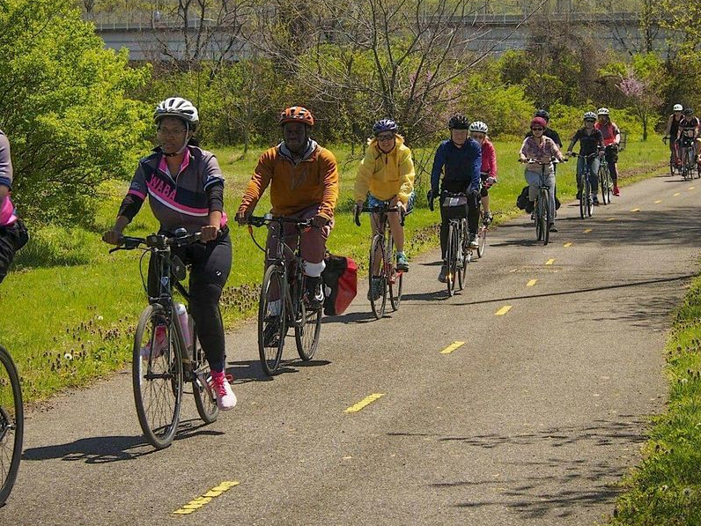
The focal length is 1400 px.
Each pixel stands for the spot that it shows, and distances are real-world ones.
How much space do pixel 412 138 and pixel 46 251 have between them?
28.1 ft

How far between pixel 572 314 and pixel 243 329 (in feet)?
11.0

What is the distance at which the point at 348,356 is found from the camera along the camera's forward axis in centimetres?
1160

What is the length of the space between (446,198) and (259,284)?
8.58 feet

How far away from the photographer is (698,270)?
17.6m

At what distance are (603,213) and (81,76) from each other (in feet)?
34.6

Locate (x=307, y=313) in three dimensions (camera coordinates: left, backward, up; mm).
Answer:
(343, -11284, -403)

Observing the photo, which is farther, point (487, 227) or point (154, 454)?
point (487, 227)

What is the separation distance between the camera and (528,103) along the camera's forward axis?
65320mm

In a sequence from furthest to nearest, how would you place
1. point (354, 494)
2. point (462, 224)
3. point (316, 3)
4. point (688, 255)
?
point (316, 3) > point (688, 255) > point (462, 224) > point (354, 494)

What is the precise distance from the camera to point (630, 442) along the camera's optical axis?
8234 mm

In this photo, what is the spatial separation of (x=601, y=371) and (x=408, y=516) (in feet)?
14.5

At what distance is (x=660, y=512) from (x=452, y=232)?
879 cm

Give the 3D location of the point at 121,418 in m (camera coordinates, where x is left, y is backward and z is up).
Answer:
(1.48, -9.08, -1.01)

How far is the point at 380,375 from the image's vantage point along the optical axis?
35.0 ft

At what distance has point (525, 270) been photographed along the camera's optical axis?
17.9 m

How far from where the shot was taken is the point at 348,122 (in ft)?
93.6

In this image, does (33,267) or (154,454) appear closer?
(154,454)

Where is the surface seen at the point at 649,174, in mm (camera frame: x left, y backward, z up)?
(-8599, -40324, 2558)

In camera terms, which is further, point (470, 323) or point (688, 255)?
point (688, 255)

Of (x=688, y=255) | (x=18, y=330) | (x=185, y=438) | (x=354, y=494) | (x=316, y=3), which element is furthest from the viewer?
(x=316, y=3)

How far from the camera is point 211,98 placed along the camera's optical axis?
57.3 metres

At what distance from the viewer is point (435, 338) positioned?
12.5 meters
